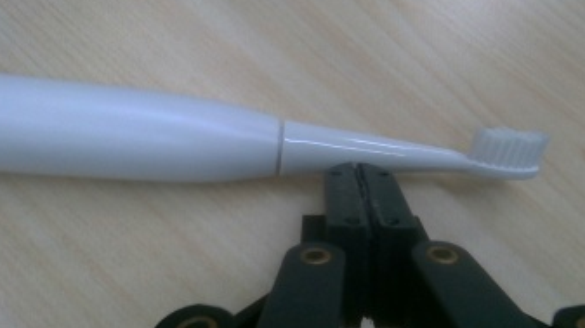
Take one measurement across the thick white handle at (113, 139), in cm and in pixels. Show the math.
Real size: about 2.4 cm
Edge pixels: (110, 177), (118, 89)
Apparent size = sqrt((118 - 110)^2 + (177 - 89)^2) = 88 px
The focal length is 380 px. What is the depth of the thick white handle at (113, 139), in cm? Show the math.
Depth = focal length * real size / apparent size = 380 * 2.4 / 88 = 10.4 cm
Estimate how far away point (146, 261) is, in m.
0.105
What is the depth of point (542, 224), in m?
0.129
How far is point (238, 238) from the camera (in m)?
0.111
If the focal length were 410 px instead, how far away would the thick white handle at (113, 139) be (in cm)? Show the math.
Depth = focal length * real size / apparent size = 410 * 2.4 / 88 = 11.2 cm
